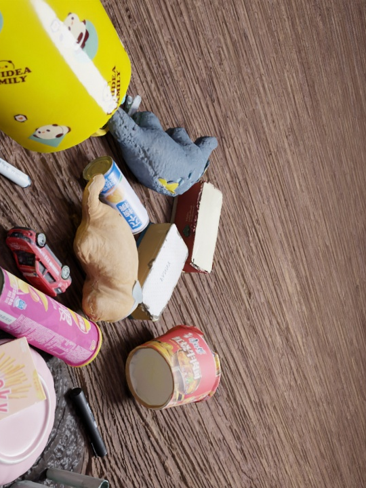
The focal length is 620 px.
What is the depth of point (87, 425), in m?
0.952
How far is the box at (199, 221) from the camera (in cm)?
117.8
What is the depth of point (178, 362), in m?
0.999
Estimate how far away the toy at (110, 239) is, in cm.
94.5
